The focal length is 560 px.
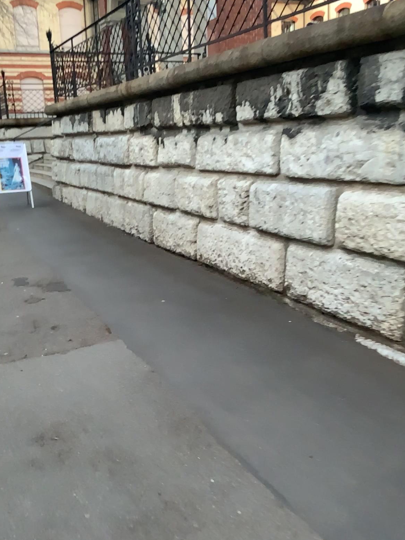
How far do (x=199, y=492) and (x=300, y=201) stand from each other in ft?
7.91

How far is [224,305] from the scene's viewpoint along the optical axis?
441cm

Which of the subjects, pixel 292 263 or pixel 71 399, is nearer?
pixel 71 399

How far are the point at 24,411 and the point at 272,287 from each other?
2.28 m

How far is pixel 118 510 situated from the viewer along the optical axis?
2.16m

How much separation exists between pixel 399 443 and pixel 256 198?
98.4 inches

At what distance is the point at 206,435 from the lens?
2644 mm

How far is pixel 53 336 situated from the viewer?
3873 mm

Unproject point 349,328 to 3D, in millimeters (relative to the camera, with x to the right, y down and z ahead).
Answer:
(983, 391, 3779)

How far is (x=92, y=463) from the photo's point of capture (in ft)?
8.00

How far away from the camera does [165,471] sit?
2385 millimetres

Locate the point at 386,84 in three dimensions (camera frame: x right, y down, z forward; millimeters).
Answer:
(1089, -1100, 3290)

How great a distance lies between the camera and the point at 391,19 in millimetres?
3058

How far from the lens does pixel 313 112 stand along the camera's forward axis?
3.93 meters

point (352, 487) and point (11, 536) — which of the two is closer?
point (11, 536)

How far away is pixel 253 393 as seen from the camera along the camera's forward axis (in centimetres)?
303

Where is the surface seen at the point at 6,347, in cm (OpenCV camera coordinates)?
(-131, 51, 371)

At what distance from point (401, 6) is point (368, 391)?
2071mm

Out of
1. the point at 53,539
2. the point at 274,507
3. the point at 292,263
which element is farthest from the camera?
the point at 292,263

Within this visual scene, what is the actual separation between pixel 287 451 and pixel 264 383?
2.14 ft

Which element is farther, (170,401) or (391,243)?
(391,243)

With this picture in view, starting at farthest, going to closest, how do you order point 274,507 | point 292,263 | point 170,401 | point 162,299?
point 162,299
point 292,263
point 170,401
point 274,507

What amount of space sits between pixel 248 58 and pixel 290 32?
569 mm
